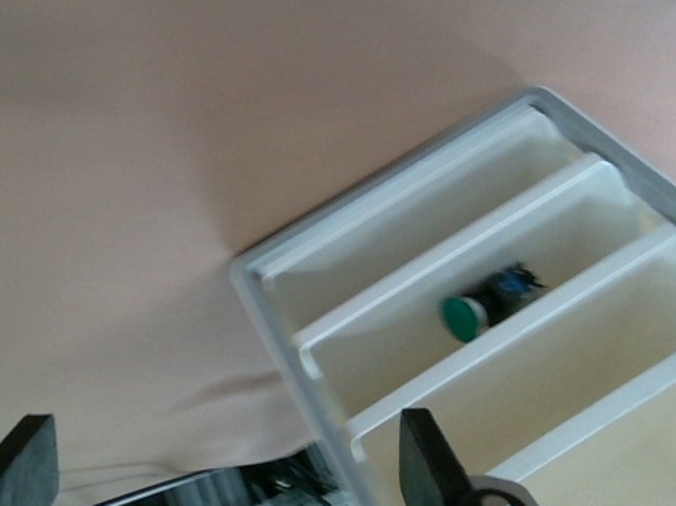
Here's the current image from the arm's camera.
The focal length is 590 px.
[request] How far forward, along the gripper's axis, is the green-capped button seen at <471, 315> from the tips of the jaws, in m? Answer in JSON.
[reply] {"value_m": 0.278}
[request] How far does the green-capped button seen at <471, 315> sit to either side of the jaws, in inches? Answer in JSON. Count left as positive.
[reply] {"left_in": -6.5}
